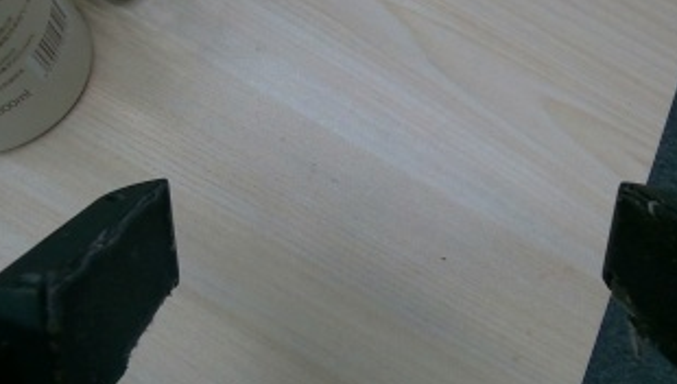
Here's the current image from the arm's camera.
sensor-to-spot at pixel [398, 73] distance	20.7 centimeters
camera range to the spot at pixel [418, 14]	21.6 centimeters
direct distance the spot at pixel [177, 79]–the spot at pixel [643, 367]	96.4 centimeters
